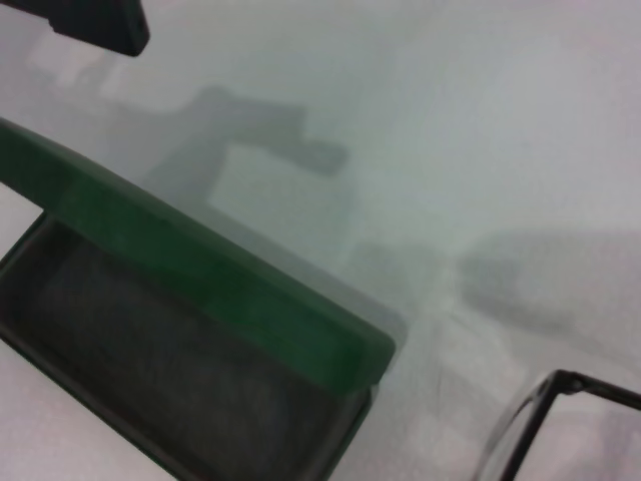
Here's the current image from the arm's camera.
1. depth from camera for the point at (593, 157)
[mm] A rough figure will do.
270
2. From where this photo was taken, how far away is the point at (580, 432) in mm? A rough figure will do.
231
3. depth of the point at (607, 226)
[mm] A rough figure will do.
258
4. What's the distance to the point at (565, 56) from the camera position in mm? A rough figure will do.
290
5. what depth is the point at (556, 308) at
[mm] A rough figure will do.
248
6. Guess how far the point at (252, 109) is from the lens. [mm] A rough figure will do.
299
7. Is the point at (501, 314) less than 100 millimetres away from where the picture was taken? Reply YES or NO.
NO.
